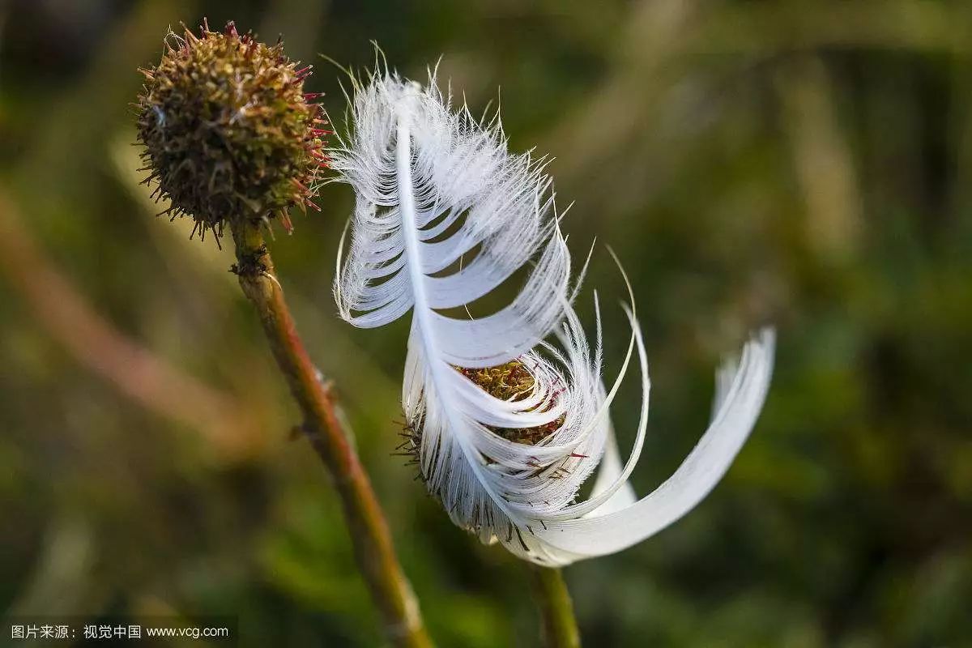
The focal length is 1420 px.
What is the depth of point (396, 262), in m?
0.119
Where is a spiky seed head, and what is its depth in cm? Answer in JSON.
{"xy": [229, 130], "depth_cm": 10.8}
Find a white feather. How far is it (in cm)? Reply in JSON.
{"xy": [505, 232], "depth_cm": 11.8}
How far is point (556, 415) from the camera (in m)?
0.115
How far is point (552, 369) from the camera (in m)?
0.121
